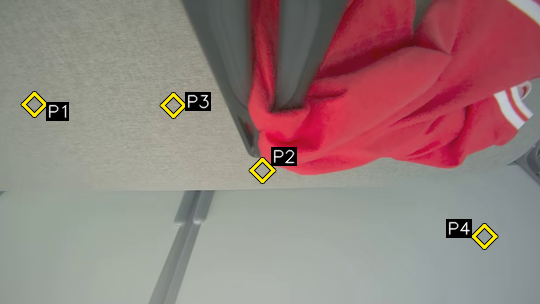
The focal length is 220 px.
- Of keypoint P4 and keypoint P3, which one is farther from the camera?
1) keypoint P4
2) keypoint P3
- 1)
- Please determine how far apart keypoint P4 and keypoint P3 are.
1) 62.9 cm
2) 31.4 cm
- 1)
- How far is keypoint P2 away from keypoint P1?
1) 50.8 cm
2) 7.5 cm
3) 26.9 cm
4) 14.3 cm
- 3)
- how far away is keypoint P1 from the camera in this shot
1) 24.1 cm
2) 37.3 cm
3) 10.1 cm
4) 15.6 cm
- 1)
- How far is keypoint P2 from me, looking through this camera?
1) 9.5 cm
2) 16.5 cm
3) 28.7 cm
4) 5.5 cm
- 3)
